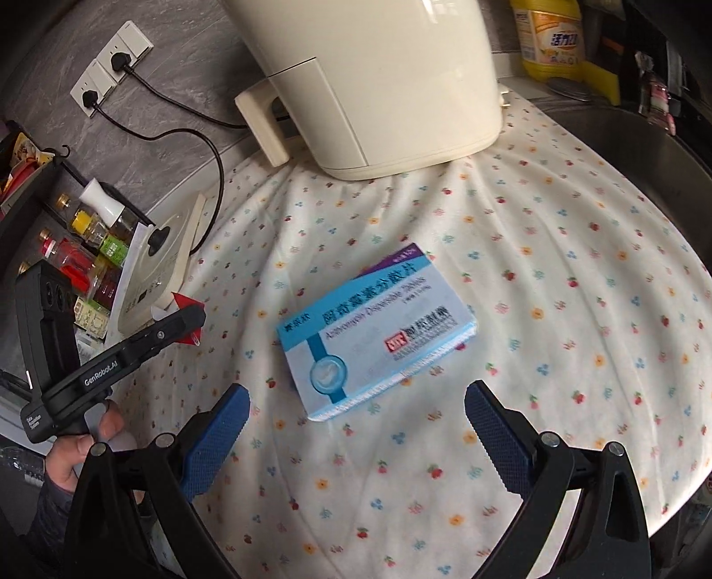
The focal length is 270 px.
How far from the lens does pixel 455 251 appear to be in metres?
0.176

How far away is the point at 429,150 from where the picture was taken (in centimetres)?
20.1

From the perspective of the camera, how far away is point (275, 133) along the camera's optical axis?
260mm

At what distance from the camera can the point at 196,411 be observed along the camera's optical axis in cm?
19.6

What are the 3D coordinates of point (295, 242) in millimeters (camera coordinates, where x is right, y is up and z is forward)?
(-54, 56, 237)

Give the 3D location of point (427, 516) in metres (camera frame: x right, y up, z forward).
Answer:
(0.038, -0.110, 0.108)

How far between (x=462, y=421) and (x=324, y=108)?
23.3 cm

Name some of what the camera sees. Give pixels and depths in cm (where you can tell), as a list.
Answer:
- red carton (184, 300): 18.5 cm
- sink (645, 147)
- yellow bottle (554, 35)
- cream air fryer (378, 84): 15.0 cm

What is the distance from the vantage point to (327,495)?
131mm

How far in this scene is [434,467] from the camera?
12.1 centimetres

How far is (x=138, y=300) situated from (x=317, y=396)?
0.323 m

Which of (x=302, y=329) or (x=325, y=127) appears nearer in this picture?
(x=302, y=329)

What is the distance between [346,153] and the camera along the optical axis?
0.210 m

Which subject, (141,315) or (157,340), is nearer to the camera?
(157,340)

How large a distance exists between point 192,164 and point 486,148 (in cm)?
45.9

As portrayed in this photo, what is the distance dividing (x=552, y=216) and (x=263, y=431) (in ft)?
0.850

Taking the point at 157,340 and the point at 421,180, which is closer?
the point at 157,340

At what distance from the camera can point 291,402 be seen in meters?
0.170
